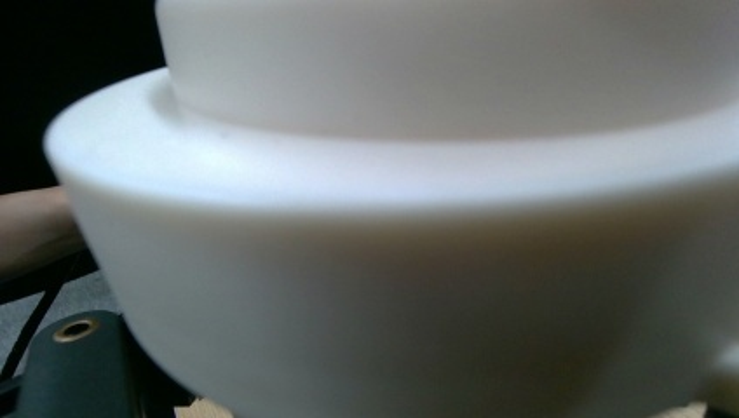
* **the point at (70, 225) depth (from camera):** 28.9 cm
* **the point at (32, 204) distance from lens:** 28.0 cm
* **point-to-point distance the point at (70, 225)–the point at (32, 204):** 2.8 cm
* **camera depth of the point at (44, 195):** 28.5 cm
